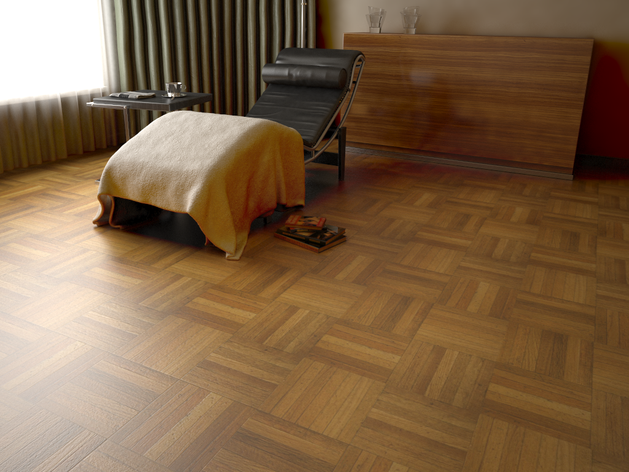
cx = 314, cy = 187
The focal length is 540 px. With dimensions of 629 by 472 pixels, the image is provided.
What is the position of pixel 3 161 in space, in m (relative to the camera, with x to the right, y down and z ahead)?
(-1.95, -0.16, 3.41)

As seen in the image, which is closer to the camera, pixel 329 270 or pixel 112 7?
pixel 329 270

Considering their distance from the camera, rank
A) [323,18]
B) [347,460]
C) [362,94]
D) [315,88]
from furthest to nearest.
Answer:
[323,18] > [362,94] > [315,88] > [347,460]

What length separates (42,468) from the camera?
122 centimetres

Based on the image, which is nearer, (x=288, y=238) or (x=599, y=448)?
(x=599, y=448)

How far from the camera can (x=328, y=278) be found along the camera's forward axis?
2.15 metres

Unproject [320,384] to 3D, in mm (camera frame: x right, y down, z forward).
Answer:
(18, 552, 1518)

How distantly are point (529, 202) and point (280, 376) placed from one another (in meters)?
2.11

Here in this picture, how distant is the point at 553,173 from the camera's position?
11.9 feet

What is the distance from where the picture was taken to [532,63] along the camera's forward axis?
11.5 ft

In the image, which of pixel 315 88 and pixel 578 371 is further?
pixel 315 88

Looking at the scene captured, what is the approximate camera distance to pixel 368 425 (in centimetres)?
137

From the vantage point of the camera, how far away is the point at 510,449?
1.30 m

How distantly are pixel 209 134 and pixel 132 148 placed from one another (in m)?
0.36

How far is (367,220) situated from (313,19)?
7.16 feet

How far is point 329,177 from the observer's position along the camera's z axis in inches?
140

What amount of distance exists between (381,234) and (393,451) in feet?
4.54

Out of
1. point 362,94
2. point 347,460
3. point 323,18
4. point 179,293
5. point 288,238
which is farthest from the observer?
point 323,18

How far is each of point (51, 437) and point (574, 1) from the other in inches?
152

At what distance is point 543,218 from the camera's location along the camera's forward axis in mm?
2859

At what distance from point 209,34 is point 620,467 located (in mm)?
3816

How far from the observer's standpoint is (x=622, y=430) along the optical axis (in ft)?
4.48

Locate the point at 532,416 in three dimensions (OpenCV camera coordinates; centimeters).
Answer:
(56, 60, 141)
